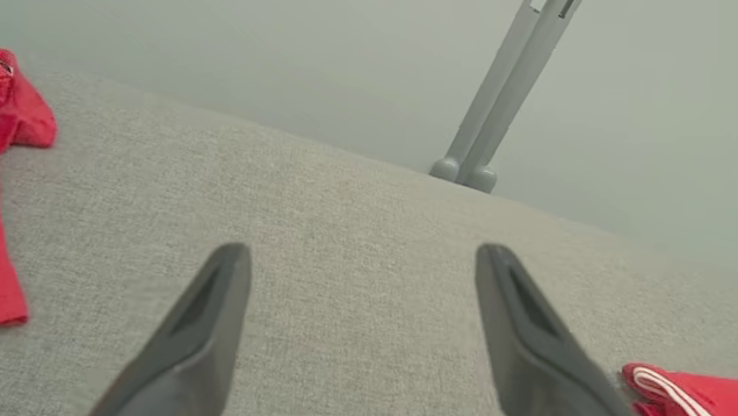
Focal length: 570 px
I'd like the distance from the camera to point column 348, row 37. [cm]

68.7 centimetres.

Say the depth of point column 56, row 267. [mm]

236 millimetres.

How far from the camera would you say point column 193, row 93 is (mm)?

705 millimetres.

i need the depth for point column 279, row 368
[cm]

23.5 centimetres.

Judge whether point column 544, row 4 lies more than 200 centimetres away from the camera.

No.

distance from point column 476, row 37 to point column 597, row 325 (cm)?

45.3 centimetres.

